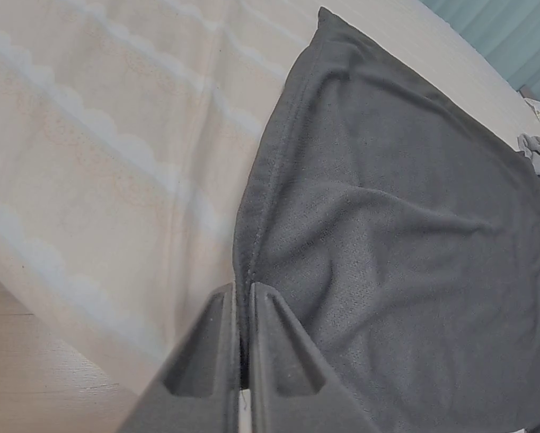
(1) how far the spot at pixel <392, 2> from the spot at pixel <165, 77>
A: 44 centimeters
B: 75 centimeters
Solution: B
(2) depth from camera for the spot at pixel <165, 77>
A: 26 centimeters
B: 17 centimeters
C: 39 centimeters
Solution: B
(3) Which is the more distant of the spot at pixel <359, 127> and the spot at pixel <172, 262>?
A: the spot at pixel <359, 127>
B: the spot at pixel <172, 262>
Solution: A
(4) hey which is further back, the spot at pixel <409, 171> or the spot at pixel <308, 110>
A: the spot at pixel <409, 171>
B: the spot at pixel <308, 110>
Solution: A
(5) In this picture, how far from the camera is the spot at pixel <384, 143>?
A: 40 centimeters
B: 25 centimeters
C: 15 centimeters
Solution: B
(6) Work out how far the spot at pixel <392, 2> is from the camera's viewpoint.
A: 28 centimeters
B: 83 centimeters
C: 57 centimeters
D: 40 centimeters
Solution: C
